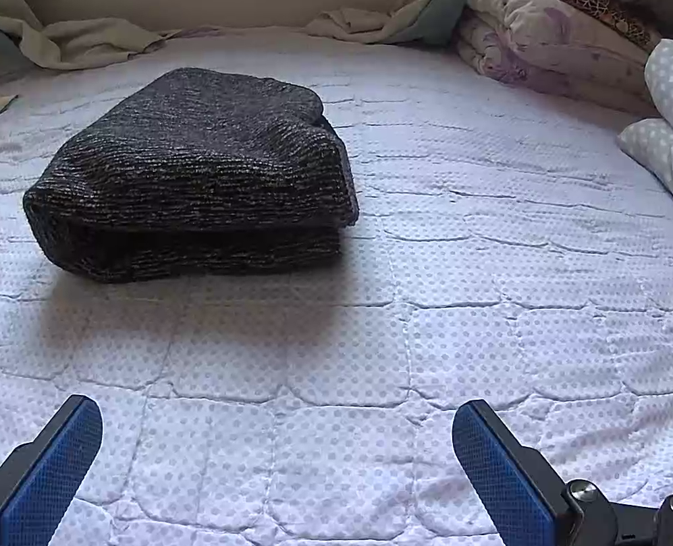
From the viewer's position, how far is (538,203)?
1.228 feet

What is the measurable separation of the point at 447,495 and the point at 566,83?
0.740 metres

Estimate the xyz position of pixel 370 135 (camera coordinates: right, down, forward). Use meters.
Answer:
(0.043, -0.161, 0.468)

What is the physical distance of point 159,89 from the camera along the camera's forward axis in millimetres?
384

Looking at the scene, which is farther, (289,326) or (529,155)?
(529,155)

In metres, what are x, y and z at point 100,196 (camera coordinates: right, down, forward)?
(-0.157, -0.053, 0.244)

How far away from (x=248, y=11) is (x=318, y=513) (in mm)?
1076

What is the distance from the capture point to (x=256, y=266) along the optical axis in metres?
0.288

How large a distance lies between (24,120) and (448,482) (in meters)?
0.812

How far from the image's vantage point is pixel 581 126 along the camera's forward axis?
0.550 metres

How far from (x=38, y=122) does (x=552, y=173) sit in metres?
0.777

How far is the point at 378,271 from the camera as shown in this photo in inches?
11.65

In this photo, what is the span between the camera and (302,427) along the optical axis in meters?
0.206

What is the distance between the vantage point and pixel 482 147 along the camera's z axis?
46.0cm

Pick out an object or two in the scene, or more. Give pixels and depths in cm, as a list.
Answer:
- white quilted bed (482, 295): 27.7 cm
- dark speckled knit garment (198, 177): 24.0 cm

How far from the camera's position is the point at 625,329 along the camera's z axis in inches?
9.88

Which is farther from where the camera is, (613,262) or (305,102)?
(305,102)

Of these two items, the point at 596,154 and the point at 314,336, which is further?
the point at 596,154
